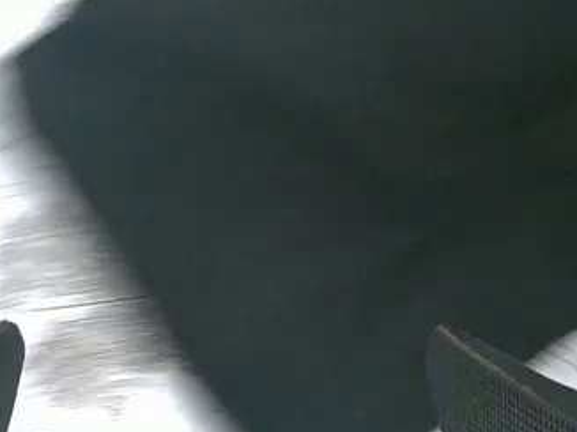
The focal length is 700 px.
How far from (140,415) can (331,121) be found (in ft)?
0.457

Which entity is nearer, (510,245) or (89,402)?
(89,402)

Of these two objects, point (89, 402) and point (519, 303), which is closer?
point (89, 402)

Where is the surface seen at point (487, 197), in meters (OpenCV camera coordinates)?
(0.080, -0.007, 0.291)

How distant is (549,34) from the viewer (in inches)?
10.83

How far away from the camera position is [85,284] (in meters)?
0.266

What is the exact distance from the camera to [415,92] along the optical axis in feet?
0.925

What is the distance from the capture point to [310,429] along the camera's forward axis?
0.926 ft

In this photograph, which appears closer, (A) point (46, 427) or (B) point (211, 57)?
(A) point (46, 427)

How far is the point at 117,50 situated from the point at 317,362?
0.490 feet

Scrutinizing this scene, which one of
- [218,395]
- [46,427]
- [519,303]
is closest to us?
[46,427]

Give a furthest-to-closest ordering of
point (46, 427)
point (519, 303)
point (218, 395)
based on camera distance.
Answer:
point (519, 303), point (218, 395), point (46, 427)

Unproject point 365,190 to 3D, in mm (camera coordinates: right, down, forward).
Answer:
(31, -10, 289)

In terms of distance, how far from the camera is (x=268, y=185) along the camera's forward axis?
28.4 cm

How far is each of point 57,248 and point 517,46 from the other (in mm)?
193

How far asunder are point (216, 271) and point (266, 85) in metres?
0.077

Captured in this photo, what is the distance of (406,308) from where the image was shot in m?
0.292

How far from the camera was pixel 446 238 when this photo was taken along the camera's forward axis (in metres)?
0.294

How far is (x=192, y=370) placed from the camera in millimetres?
274

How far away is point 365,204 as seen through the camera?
0.949 ft

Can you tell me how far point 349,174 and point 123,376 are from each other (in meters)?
0.122

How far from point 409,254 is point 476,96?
0.067 meters

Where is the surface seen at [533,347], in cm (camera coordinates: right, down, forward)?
(10.6, 5.7, 30.8)
